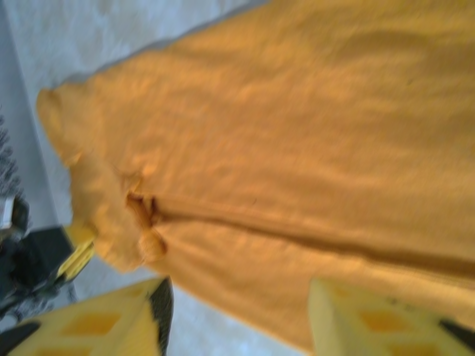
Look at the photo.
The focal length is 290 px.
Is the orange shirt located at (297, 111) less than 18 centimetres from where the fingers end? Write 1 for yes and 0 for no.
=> 1
